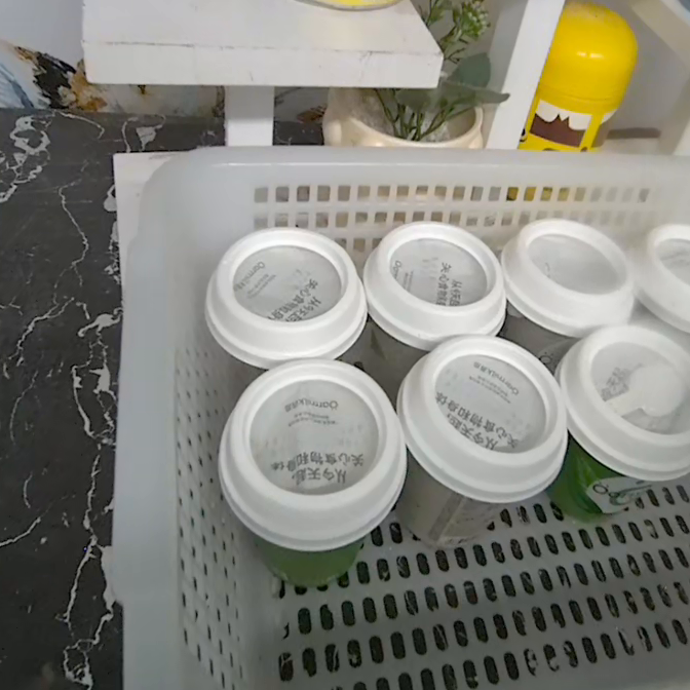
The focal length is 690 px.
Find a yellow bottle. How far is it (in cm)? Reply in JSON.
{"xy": [589, 63], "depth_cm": 41.7}
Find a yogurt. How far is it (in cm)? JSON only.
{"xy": [480, 405], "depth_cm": 29.0}
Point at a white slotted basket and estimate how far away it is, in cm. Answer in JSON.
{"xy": [528, 657], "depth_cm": 29.8}
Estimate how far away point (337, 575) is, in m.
0.292
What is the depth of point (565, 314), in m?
0.330
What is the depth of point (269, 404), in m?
0.266
